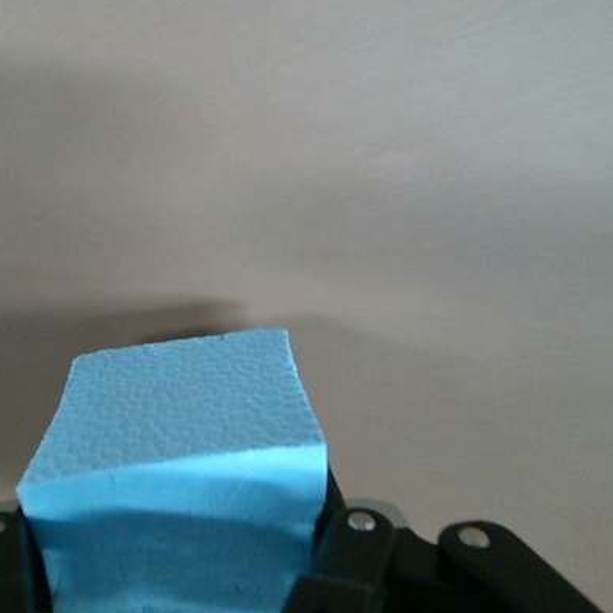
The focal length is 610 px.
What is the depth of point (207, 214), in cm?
19.1
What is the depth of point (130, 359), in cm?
15.8
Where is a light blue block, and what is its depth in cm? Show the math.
Location: (171, 489)
Edges: (25, 474), (326, 474)
Apparent size = 326 - 25 = 301 px
Real size ≈ 5.7 cm
Distance from the camera = focal length * real size / apparent size = 610 * 5.7 / 301 = 11.6 cm
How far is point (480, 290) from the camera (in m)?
0.205
